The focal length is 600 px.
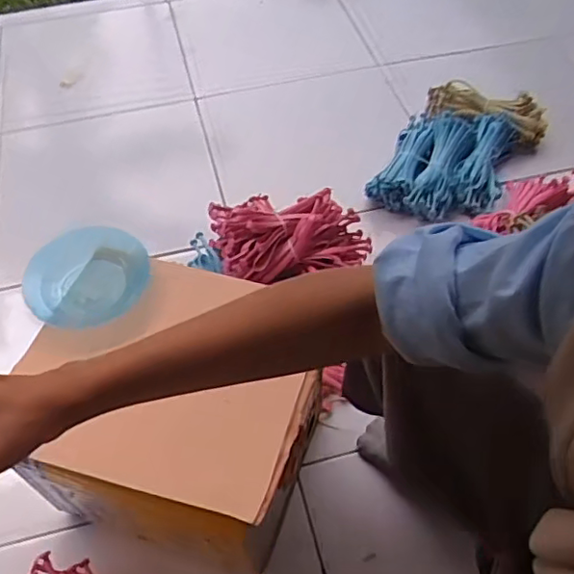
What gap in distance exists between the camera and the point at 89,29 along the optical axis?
1.392 meters

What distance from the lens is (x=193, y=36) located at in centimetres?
143.9

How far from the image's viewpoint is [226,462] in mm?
520

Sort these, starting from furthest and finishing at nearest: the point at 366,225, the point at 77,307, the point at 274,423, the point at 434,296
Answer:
the point at 366,225
the point at 77,307
the point at 274,423
the point at 434,296

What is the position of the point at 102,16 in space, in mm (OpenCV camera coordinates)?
(-420, -615, 1377)

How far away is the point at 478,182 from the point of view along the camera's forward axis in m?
0.979

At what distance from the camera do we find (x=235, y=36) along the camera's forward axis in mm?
1461

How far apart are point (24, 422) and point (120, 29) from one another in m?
1.305

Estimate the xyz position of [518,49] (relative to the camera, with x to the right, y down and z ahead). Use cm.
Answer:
(48.5, -49.7, 126.6)

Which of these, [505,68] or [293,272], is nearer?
[293,272]

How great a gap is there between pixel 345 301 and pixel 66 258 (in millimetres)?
376

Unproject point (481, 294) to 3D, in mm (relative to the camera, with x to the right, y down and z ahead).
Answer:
(102, 4, 319)

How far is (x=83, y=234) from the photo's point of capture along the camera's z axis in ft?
2.146

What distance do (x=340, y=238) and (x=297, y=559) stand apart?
17.17 inches

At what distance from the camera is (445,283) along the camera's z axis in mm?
328

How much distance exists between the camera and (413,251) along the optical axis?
359 millimetres

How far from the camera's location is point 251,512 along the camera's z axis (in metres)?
0.502

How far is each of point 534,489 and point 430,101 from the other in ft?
2.515

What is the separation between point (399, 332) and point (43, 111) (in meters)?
1.476

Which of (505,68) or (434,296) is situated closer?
(434,296)

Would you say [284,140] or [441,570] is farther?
[284,140]

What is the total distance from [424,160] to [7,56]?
102.8 cm

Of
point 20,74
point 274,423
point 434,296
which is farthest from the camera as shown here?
point 20,74
